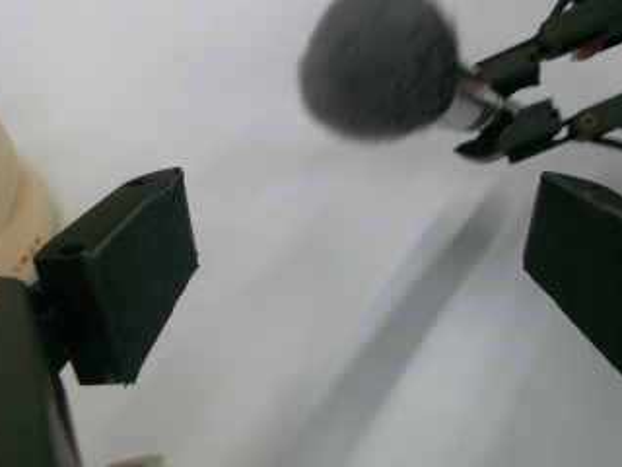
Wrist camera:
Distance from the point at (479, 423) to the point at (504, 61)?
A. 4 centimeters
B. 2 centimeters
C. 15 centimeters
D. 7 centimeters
C.

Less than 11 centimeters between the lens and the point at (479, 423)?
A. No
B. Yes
A.

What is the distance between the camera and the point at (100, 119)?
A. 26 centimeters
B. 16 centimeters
A.

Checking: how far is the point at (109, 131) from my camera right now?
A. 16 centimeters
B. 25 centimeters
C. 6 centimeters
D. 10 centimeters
B.

